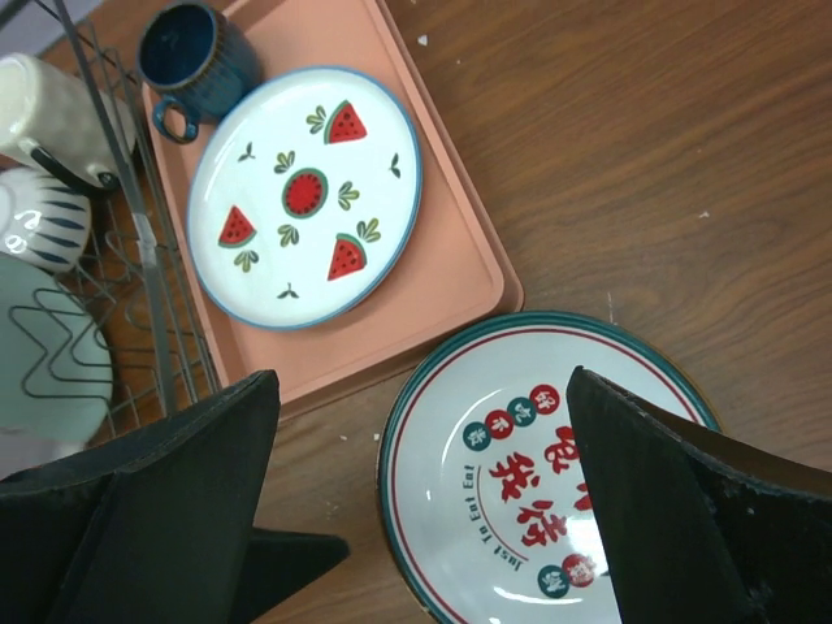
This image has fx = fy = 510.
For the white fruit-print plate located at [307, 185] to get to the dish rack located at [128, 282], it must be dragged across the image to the left.
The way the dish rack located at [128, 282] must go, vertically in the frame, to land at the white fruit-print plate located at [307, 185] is up.
